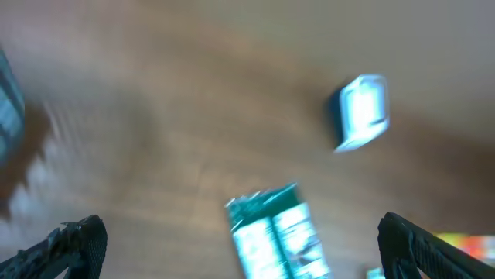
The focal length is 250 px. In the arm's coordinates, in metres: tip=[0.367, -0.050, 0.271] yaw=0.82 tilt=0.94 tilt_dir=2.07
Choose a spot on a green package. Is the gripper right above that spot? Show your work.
Green package: at (277, 243)
Spot straight below the gripper: (163, 243)
Gap right in the image ≈ 0.166 m
Gap up in the image ≈ 0.003 m
Image right, in the arm's axes = (cos(yaw), sin(yaw)) = (cos(0.82), sin(0.82)) = (0.682, 0.731)
Image up, in the arm's axes = (-sin(yaw), cos(yaw)) = (-0.731, 0.682)
Move = gap right × image right + gap up × image up = 0.166 × (0.682, 0.731) + 0.003 × (-0.731, 0.682) = (0.111, 0.123) m
New position = tip + move = (0.367, -0.050) + (0.111, 0.123) = (0.478, 0.073) m
Distance to move = √(0.111² + 0.123²) = 0.166 m
Lined up (within 0.02 m)? 0.166 ≥ 0.02, so no
